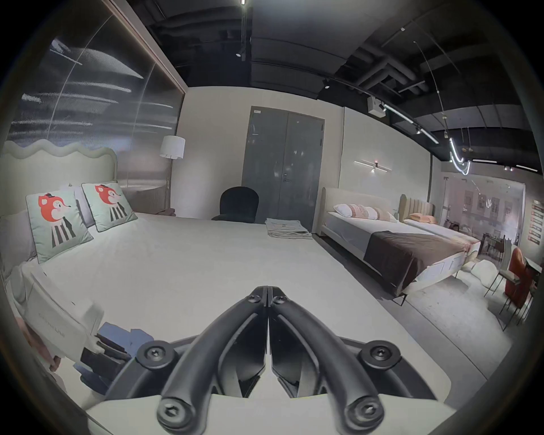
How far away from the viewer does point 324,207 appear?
2.837m

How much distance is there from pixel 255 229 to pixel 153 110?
7.587ft

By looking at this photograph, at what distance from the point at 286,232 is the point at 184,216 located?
2.321m

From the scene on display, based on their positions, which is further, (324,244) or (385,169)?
(385,169)

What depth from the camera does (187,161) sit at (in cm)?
250.0

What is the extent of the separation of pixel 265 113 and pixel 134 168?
231.7cm

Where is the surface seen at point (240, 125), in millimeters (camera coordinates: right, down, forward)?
(-564, -1660, 2531)

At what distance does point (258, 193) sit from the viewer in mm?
2847

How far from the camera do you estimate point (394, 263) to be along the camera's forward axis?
1.157 metres

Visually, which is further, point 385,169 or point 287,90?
point 385,169

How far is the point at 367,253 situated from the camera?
1.581 metres

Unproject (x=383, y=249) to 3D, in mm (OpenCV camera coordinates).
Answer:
(1112, 309, 1348)

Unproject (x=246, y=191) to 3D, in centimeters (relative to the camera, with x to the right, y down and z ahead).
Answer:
(-31.9, -34.4, 200.6)

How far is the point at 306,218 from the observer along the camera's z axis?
308.4 cm

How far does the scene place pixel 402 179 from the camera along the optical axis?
3159mm

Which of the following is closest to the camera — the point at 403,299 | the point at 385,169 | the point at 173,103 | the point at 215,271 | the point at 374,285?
the point at 215,271

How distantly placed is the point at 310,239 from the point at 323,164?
2272mm

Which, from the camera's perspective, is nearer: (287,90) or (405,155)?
(287,90)

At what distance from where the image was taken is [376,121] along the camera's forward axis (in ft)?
9.132

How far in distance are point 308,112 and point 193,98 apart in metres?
2.237

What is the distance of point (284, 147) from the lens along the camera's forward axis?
273.6cm

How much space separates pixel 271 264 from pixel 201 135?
2.749 meters

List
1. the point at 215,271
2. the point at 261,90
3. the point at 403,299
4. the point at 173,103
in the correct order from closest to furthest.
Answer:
the point at 215,271 < the point at 403,299 < the point at 173,103 < the point at 261,90
